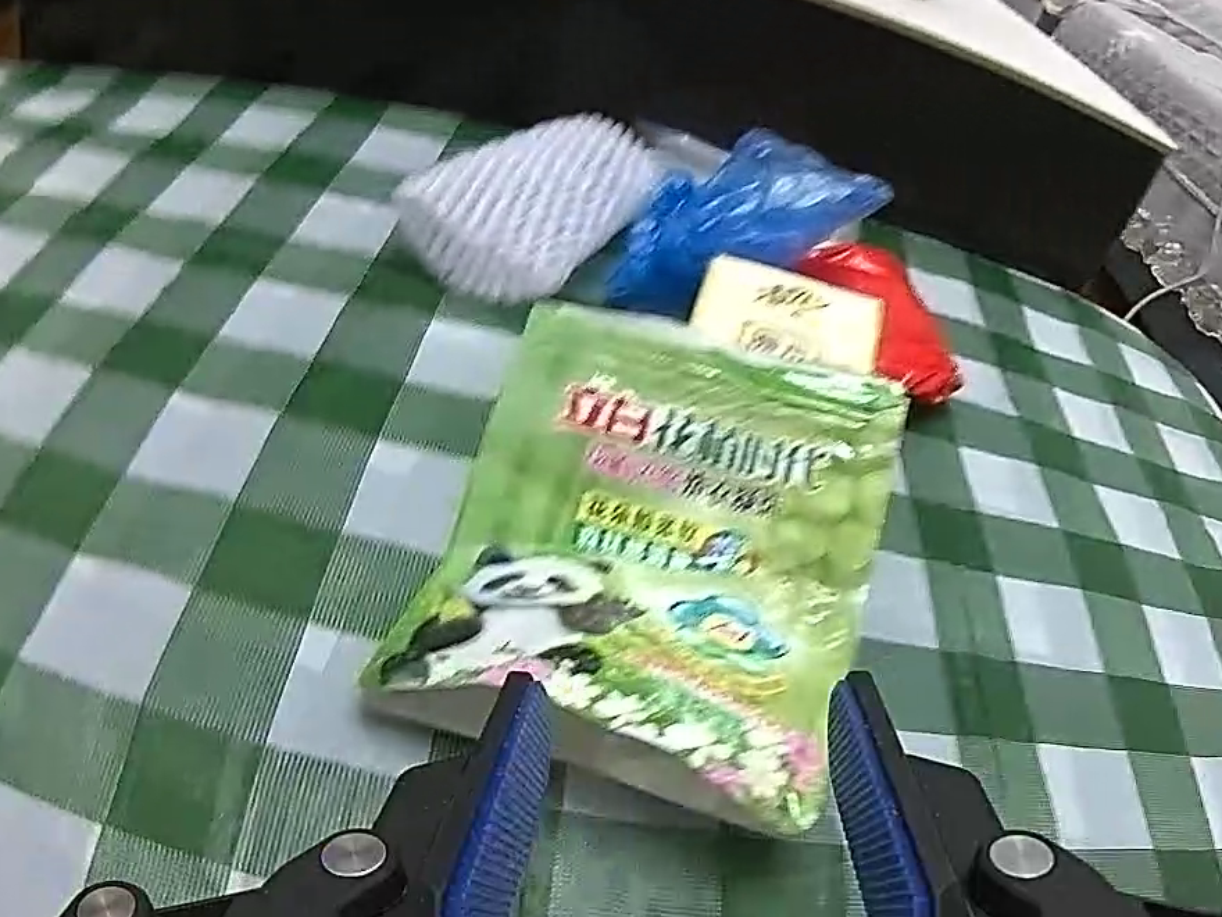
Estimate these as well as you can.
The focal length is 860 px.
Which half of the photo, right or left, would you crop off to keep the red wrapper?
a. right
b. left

b. left

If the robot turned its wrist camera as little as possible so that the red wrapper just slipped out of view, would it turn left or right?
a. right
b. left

b. left

